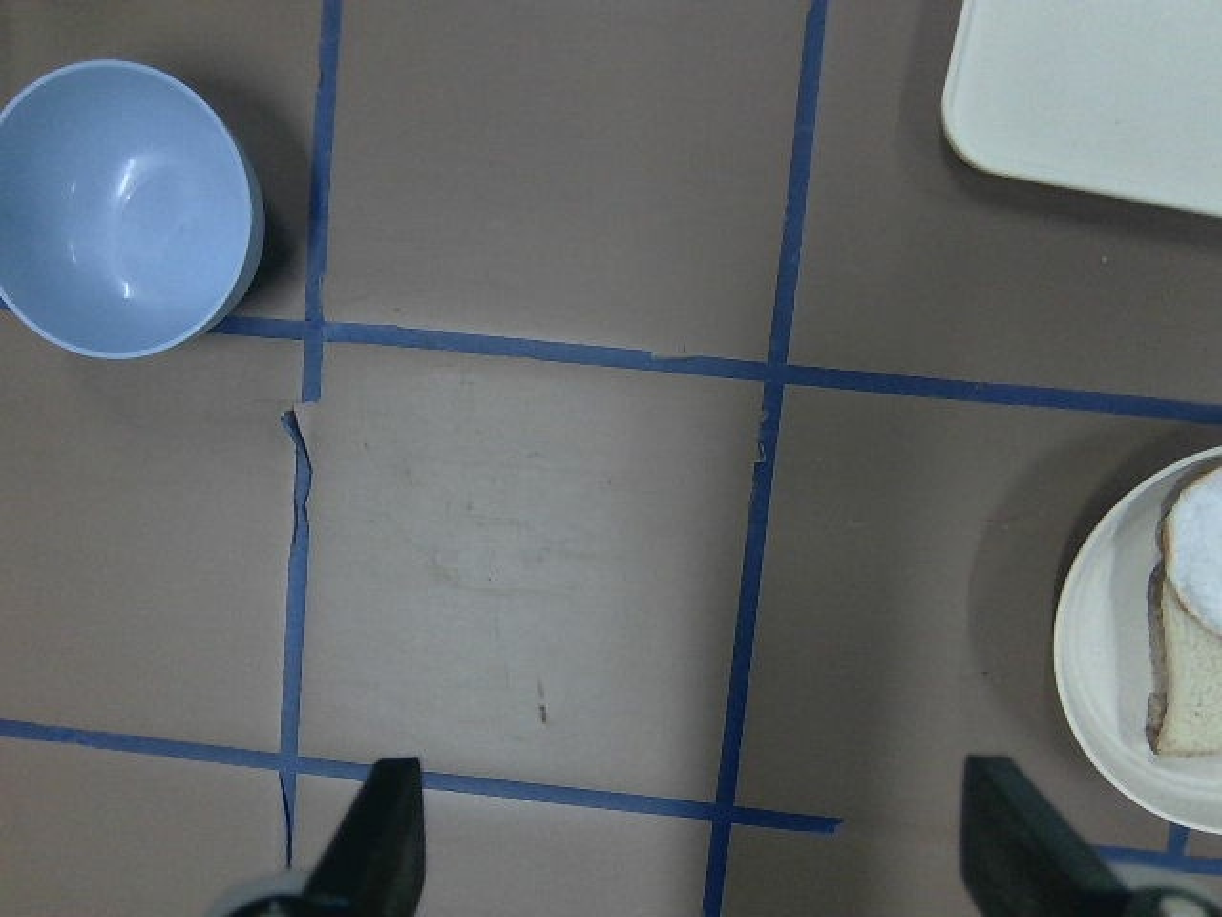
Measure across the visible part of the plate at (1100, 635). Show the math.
Real span ≈ 16.0 cm
Opposite edges: (1137, 486), (1137, 803)
Apparent span = 803 − 486 = 317 px
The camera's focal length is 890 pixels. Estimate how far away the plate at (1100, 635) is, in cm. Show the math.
Depth = focal length × real span ÷ apparent span = 890 × 16.0 ÷ 317 = 44.9 cm
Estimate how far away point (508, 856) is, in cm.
49.1
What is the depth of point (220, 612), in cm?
48.4
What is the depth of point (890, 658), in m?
0.467
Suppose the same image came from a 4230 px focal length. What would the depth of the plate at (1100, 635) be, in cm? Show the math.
Depth = focal length × real span ÷ apparent span = 4230 × 16.0 ÷ 317 = 213.5 cm
